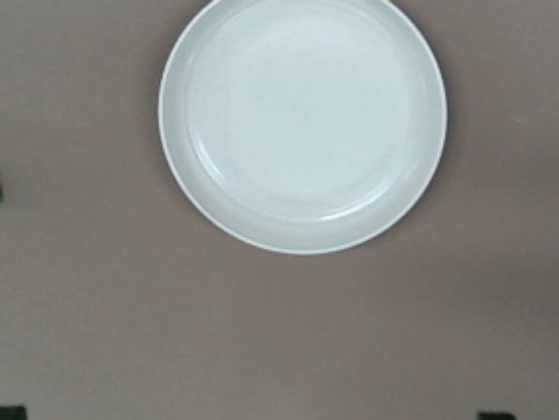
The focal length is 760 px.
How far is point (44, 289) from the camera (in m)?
0.602
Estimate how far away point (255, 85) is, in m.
0.540
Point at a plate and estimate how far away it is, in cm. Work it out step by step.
Position in the image: (301, 89)
Edge pixels: (159, 113), (446, 113)
Span in the image = 446 - 159 = 287 px
Real span: about 19.9 cm
Distance = focal length * real span / span in the image = 760 * 19.9 / 287 = 52.7 cm
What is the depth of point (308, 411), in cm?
61.2
